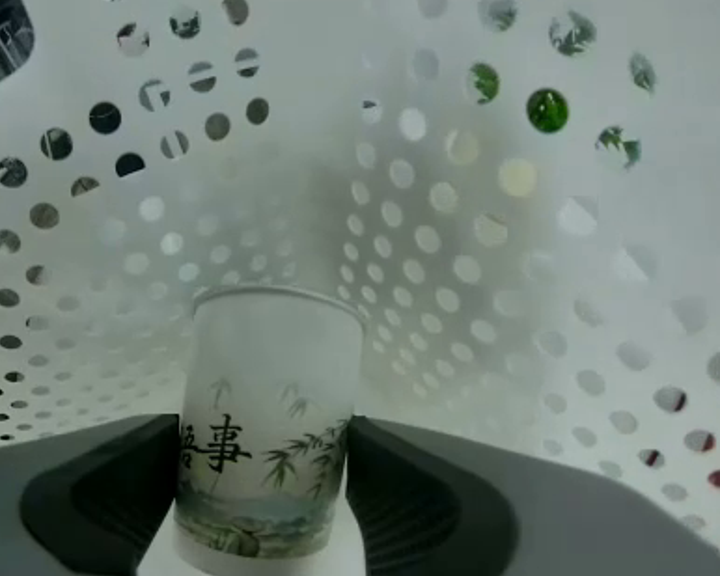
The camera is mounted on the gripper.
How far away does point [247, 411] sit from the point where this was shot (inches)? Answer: 2.7 inches.
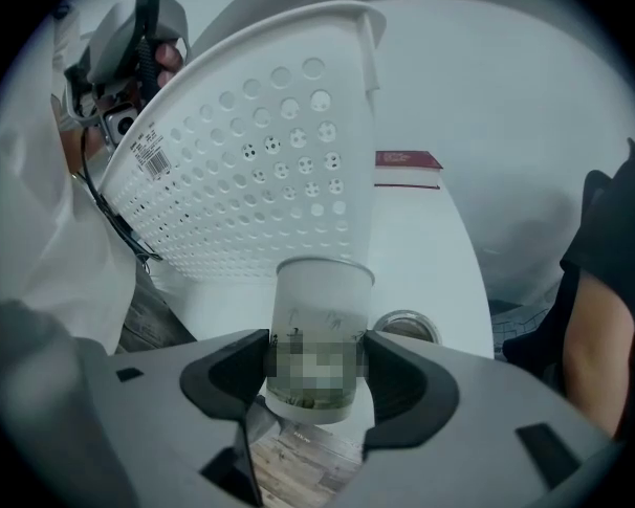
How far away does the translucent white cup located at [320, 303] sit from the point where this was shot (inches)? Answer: 3.1 inches.
